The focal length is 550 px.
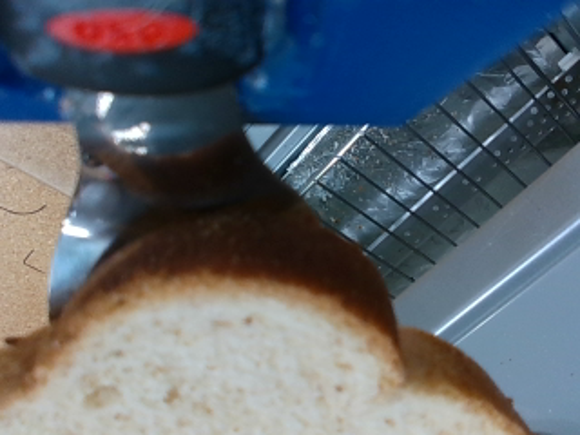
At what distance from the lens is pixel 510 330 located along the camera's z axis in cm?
22.6

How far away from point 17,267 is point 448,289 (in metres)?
0.390

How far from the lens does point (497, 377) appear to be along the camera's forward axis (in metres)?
0.244

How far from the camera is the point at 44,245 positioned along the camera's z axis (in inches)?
18.16

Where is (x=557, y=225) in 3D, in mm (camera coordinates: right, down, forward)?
(93, 4, 202)

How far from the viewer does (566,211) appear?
201mm

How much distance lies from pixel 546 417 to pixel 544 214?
123 millimetres

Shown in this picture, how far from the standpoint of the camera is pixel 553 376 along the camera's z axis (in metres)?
0.251

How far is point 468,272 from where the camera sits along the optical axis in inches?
8.44

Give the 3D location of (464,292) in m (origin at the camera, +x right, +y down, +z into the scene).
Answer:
(0.064, 0.030, 0.215)

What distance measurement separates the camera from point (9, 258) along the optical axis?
18.28 inches

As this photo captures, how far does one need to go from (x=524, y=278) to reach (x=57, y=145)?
1.108 feet

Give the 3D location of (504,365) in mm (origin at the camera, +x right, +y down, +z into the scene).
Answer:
(88, 64, 240)

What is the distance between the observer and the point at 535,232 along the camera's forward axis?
0.205 metres

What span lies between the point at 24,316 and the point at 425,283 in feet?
1.361

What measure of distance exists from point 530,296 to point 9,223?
0.393 metres

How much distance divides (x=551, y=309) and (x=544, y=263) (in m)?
0.026

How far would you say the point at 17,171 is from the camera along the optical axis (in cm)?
41.7
